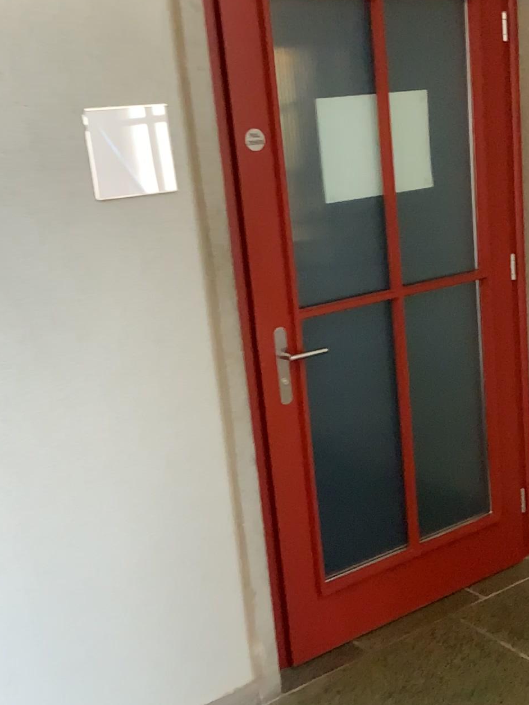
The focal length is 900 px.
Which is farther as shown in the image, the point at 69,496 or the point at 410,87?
the point at 410,87

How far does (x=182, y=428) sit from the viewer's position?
2.42 m

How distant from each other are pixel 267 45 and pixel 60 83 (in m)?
0.61

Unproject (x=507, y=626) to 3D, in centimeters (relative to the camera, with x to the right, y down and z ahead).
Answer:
(78, 89, 287)

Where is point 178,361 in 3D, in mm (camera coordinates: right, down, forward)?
(-226, 24, 2388)

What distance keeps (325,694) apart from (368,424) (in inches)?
32.2

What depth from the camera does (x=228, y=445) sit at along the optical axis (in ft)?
8.20

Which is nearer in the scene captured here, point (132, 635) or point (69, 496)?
point (69, 496)

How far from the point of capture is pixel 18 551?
2232 millimetres

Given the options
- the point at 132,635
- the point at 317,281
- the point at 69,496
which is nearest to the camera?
the point at 69,496

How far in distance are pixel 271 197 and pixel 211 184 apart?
228 millimetres

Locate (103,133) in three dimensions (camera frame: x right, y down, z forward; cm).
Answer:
(-39, -53, 219)

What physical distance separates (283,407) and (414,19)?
4.05ft

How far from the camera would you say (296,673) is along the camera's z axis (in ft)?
9.04

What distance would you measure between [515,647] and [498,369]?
0.93m

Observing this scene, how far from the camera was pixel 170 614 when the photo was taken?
8.14ft

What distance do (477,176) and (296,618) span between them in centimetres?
154

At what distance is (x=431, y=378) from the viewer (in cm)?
298

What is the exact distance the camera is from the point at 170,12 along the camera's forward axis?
87.5 inches

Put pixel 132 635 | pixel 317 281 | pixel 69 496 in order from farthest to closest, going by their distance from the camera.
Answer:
pixel 317 281, pixel 132 635, pixel 69 496

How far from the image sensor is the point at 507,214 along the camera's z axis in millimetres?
3026

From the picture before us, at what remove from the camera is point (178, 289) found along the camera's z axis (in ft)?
7.72
